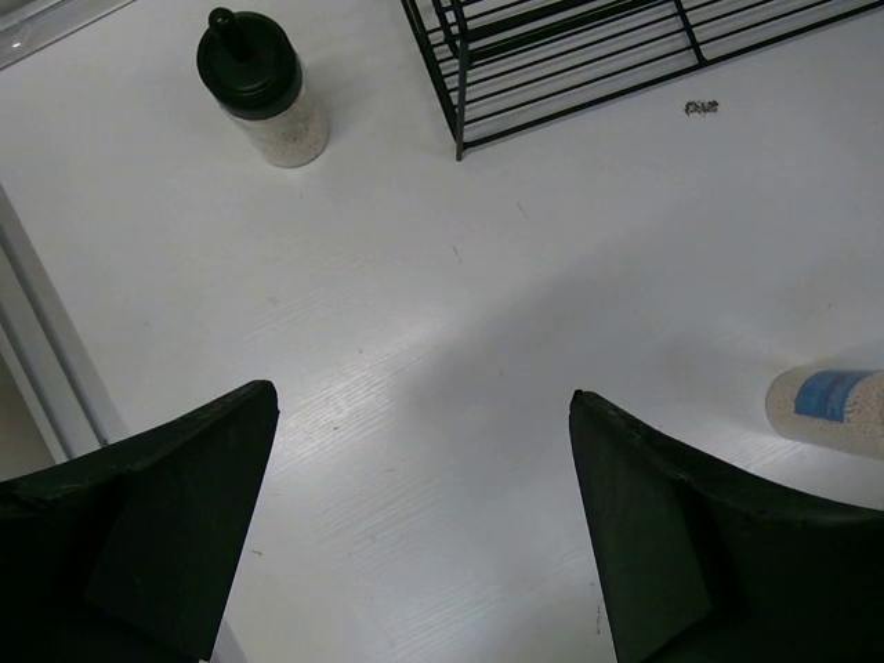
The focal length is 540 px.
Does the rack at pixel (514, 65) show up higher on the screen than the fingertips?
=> yes
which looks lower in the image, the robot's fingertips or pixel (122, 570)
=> pixel (122, 570)
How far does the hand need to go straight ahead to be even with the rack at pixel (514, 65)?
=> about 14.9 inches
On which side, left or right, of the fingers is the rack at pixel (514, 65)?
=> right
